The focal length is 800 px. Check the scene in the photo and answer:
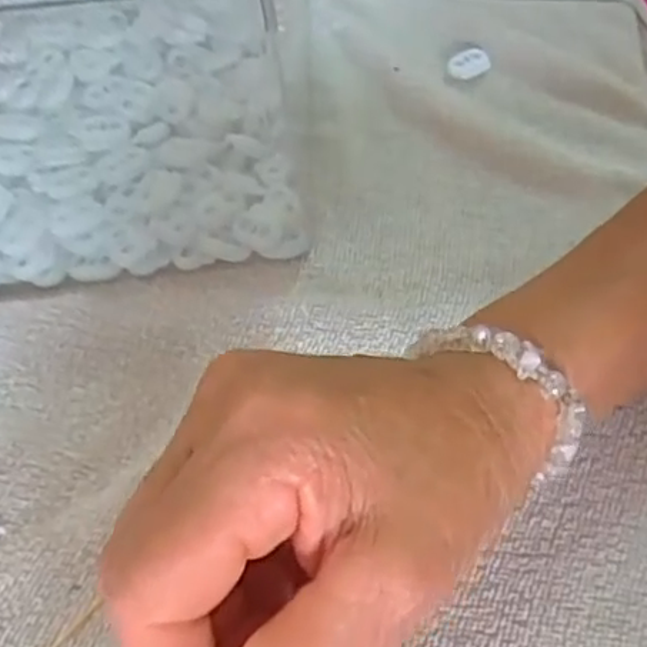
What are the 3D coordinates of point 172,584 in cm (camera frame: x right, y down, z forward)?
(-2.8, 5.1, 16.9)

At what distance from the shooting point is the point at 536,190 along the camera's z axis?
1.125 ft

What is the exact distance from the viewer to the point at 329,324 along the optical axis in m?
0.322

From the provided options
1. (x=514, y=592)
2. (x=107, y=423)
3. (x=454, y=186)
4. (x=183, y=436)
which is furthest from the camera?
(x=454, y=186)

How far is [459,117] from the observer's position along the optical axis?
37.1 centimetres

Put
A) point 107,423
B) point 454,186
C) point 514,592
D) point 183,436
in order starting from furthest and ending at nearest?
point 454,186
point 107,423
point 514,592
point 183,436

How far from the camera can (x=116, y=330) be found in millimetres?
335

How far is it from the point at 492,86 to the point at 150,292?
0.617 feet

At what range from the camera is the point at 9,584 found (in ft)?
0.956

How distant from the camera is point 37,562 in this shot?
293 millimetres

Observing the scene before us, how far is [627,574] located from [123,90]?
0.303 m

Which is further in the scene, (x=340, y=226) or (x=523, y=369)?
(x=340, y=226)

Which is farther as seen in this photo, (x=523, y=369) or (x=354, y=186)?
(x=354, y=186)

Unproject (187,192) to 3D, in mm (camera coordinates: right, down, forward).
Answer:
(-55, -57, 353)

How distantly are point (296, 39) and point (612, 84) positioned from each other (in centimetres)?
16.7

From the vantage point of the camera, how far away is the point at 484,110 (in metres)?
0.374

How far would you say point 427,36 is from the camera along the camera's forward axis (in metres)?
0.409

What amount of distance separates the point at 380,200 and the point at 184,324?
0.099 meters

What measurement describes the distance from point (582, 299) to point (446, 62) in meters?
0.210

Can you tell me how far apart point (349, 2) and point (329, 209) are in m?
0.153

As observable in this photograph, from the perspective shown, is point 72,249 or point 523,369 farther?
point 72,249

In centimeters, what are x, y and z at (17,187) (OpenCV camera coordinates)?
(-12.9, -6.0, 37.4)

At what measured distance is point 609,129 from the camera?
35.8cm
